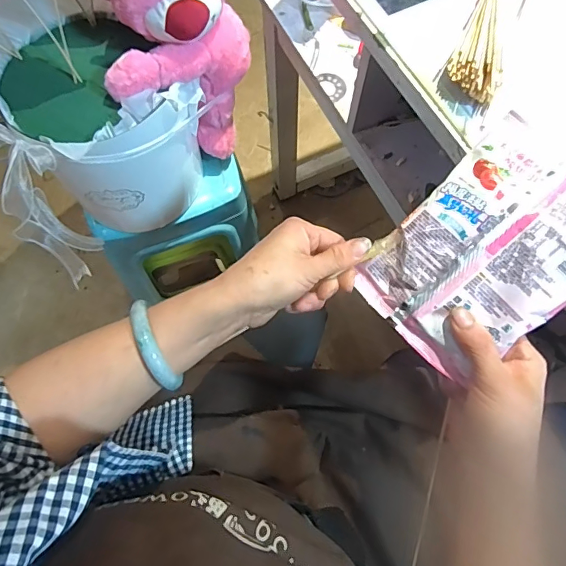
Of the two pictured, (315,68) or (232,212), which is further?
(232,212)

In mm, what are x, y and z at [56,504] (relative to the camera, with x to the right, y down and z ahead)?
(-108, 103, 221)

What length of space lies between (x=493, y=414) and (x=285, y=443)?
10.09 inches

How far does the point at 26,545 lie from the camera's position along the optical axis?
0.199 metres

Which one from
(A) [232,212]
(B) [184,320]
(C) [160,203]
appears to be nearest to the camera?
(B) [184,320]

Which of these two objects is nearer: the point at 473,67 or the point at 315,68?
the point at 473,67

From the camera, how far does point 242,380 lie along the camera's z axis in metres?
0.522

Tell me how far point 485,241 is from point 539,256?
0.112 ft

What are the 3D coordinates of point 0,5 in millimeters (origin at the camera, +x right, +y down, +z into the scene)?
(-348, -343, 503)

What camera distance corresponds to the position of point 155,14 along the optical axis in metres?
0.460

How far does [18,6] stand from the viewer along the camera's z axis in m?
0.521

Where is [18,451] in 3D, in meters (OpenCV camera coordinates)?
(-0.169, 0.105, 0.290)

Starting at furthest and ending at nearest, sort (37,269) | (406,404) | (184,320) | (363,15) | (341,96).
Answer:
(37,269), (341,96), (406,404), (363,15), (184,320)

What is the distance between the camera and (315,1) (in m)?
0.654

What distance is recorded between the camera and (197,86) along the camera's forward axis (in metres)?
0.555

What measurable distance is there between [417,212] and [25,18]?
0.558 meters

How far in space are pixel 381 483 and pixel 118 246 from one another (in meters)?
0.539

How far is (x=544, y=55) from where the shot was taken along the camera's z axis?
40.8 centimetres

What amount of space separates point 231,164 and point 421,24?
1.344ft

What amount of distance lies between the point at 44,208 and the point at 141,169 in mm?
160

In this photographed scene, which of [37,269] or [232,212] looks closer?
[232,212]

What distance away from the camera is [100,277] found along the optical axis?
120.0 centimetres

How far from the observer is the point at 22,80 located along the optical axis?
1.762 feet
